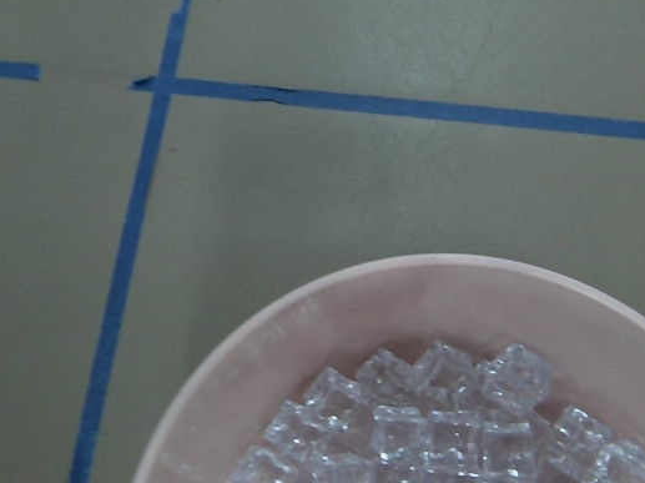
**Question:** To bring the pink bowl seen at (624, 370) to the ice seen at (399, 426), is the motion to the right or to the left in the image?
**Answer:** left

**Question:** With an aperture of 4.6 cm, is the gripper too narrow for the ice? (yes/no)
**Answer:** no

